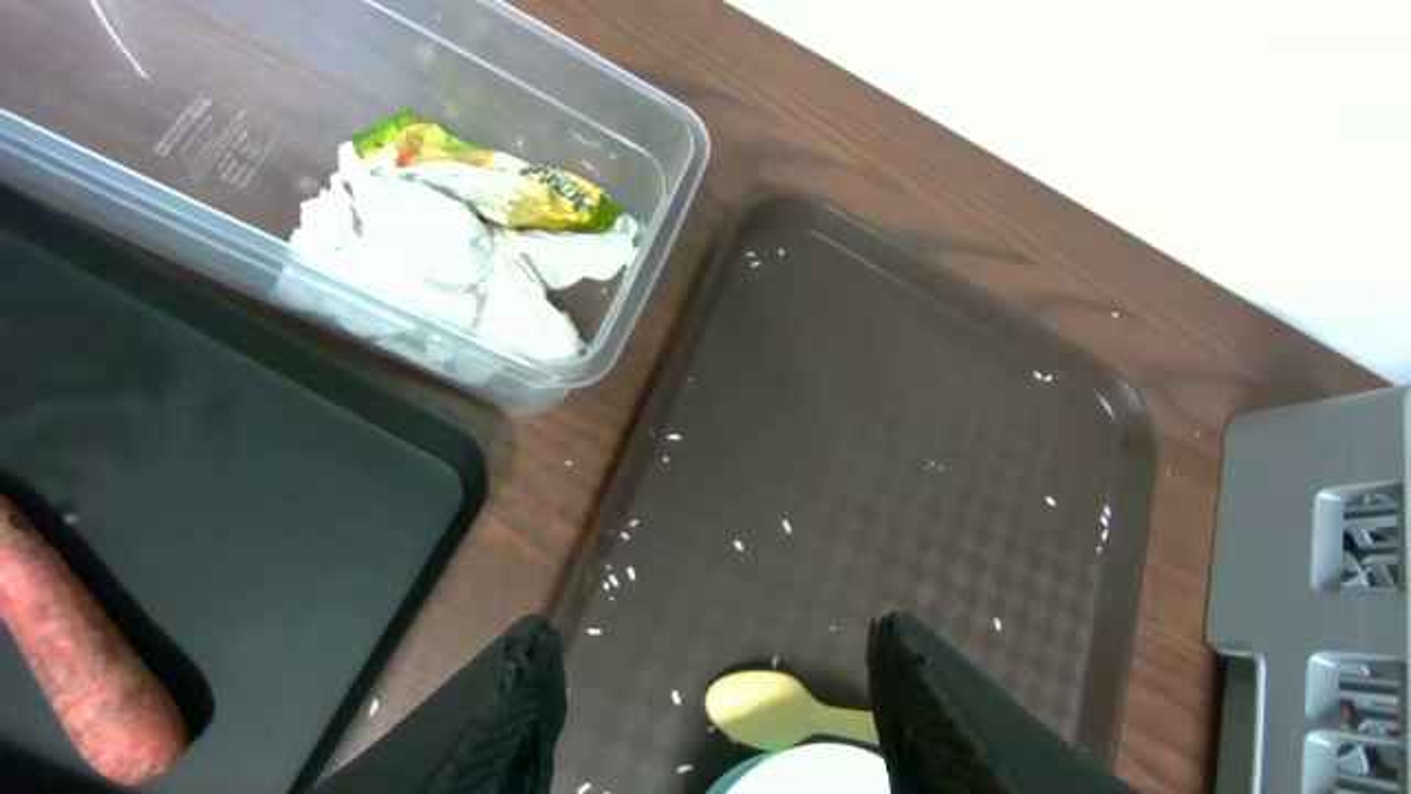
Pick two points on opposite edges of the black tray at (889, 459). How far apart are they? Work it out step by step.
True span ≈ 26.2 cm
Opposite edges: (855, 221), (855, 704)
Span in pixels = 704 − 221 = 483 px
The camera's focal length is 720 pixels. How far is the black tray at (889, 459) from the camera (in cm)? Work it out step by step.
Distance = focal length × true span / span in pixels = 720 × 26.2 / 483 = 39.1 cm
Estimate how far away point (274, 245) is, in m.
0.228
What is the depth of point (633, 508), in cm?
33.9
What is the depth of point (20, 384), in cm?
27.6
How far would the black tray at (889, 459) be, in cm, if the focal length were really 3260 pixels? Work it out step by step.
Distance = focal length × true span / span in pixels = 3260 × 26.2 / 483 = 176.8 cm
